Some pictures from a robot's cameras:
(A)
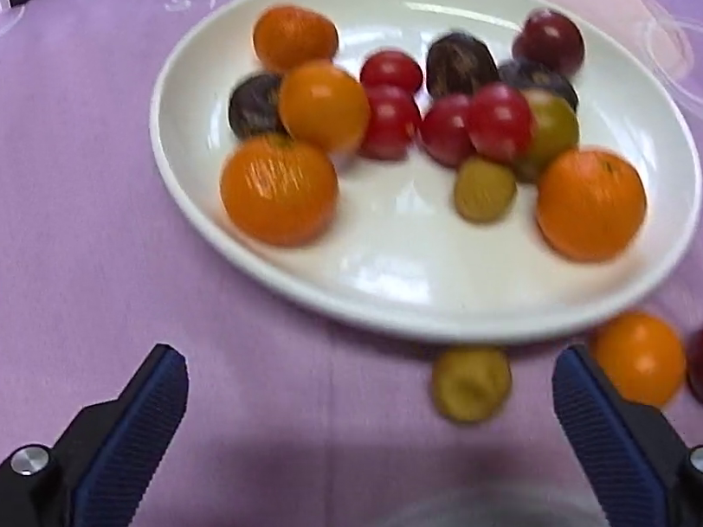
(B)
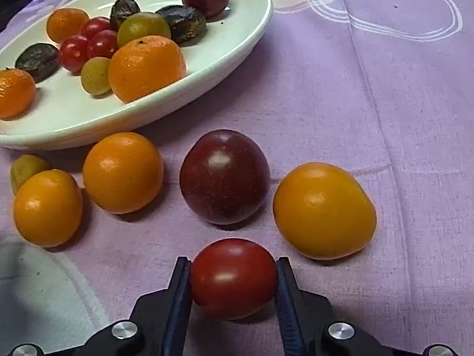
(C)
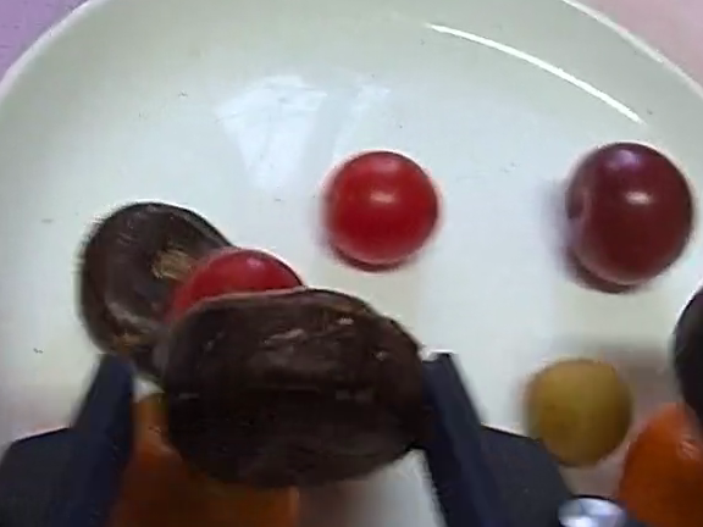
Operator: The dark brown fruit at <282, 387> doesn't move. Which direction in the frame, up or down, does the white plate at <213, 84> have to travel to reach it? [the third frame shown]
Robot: down
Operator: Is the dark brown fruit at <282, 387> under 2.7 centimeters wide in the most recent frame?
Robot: no
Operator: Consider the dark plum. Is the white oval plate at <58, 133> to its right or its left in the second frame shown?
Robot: left
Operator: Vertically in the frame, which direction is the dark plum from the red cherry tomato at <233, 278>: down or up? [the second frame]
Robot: up
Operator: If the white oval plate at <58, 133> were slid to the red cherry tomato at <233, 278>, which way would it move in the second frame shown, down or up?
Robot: down
